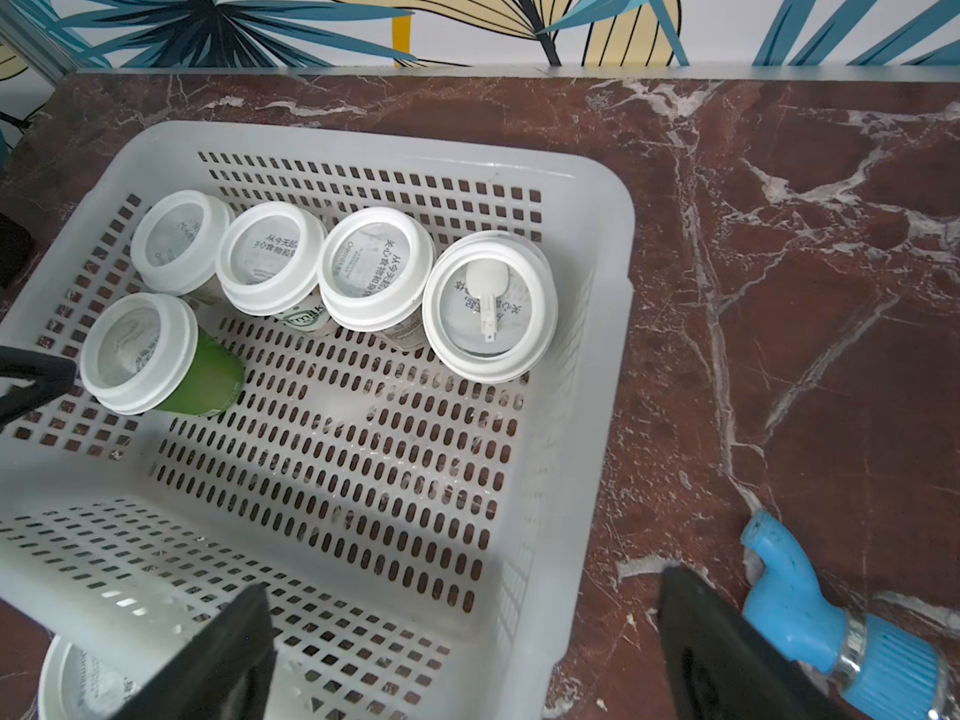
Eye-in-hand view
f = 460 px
<question>Looking at the image, how far left or right of the fingertips is the blue nozzle at (890, 670), in inches?</question>
<answer>right by 6.9 inches</answer>
<question>hmm, the basket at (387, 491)... left of my hand or right?</question>
<answer>left</answer>
<question>Seen from my wrist camera, is the blue nozzle at (890, 670) above or below my line, and how far, in inches?</question>
<answer>down by 4.5 inches</answer>
<question>From the fingertips, how far forward (along the gripper axis) is the blue nozzle at (890, 670), in inches?</question>
<answer>approximately 2.0 inches</answer>
<question>How far forward, along the gripper's axis, is the basket from the tips of the jaws, in inches?</question>
<answer>approximately 6.2 inches</answer>
